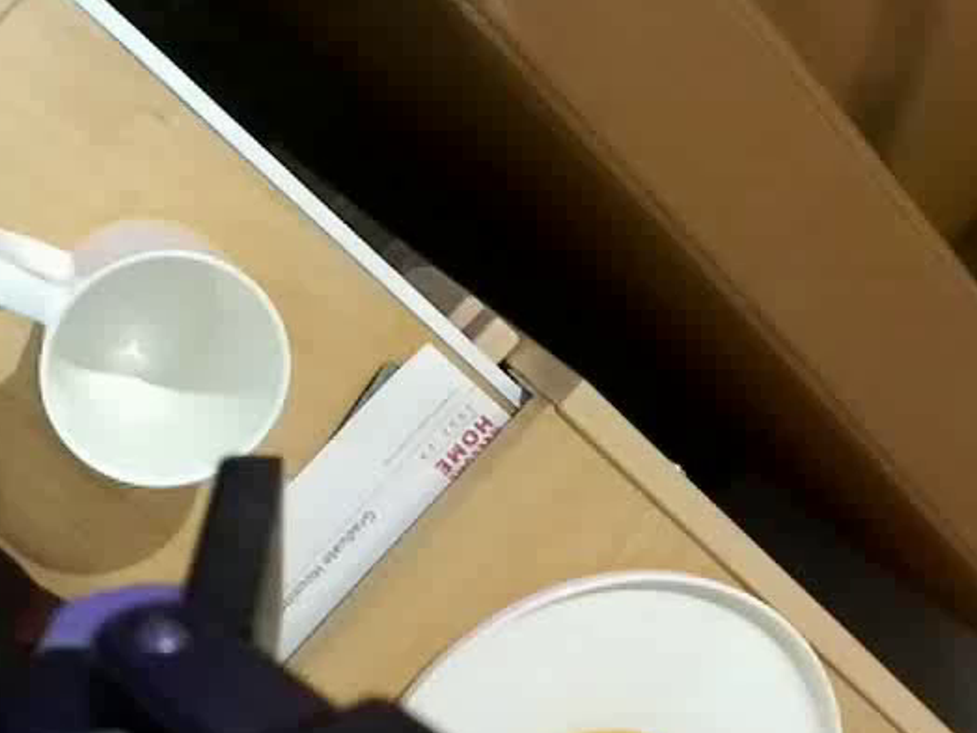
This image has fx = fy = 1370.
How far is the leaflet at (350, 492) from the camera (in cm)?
65.0
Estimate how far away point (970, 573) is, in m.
0.747
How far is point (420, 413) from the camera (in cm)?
62.1
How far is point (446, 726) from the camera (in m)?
0.622
